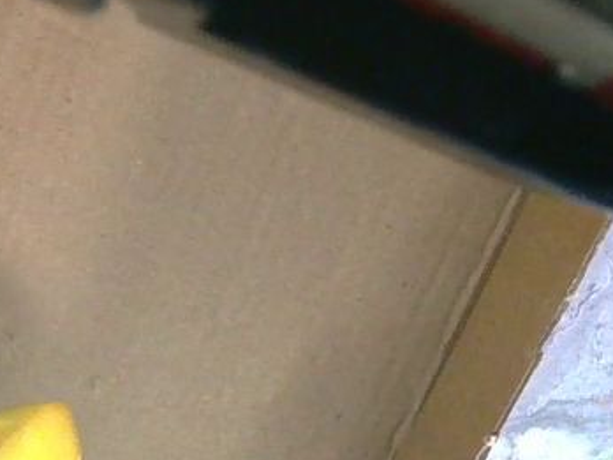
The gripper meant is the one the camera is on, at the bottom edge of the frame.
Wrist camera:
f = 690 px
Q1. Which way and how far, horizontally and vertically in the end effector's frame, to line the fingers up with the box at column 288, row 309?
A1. 1.3 cm left; 2.5 cm down

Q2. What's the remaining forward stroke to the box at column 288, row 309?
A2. 6.3 cm

